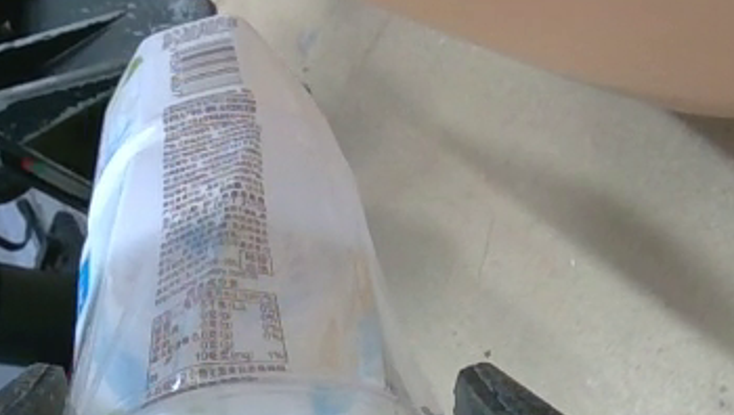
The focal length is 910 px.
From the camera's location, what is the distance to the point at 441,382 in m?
0.322

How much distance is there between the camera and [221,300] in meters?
0.135

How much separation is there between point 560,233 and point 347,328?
6.85 inches

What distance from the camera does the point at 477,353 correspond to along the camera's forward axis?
31.3 centimetres

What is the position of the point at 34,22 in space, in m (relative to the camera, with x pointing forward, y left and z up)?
(0.305, 0.114, 0.063)

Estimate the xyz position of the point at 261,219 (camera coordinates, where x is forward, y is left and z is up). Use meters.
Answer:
(0.155, 0.018, -0.002)

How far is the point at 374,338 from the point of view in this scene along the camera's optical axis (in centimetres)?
13.9

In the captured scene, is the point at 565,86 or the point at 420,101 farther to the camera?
the point at 420,101

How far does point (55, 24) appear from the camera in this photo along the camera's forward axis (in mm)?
299

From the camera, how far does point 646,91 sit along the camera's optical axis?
0.220 m

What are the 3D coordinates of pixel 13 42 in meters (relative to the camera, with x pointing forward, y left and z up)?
(0.299, 0.119, 0.055)

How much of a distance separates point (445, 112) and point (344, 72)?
0.241 feet

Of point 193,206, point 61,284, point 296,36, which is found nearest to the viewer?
point 193,206

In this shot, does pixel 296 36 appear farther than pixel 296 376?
Yes

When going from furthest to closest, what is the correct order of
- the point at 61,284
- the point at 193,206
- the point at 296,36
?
1. the point at 61,284
2. the point at 296,36
3. the point at 193,206

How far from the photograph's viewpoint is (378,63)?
39.4cm

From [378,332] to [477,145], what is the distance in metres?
0.202

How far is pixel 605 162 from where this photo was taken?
292 mm

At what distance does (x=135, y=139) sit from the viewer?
7.53 inches

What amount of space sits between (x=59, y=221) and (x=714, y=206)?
478mm

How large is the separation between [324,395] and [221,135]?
75 millimetres

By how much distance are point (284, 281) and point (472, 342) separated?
185mm

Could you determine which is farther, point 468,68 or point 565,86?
point 468,68
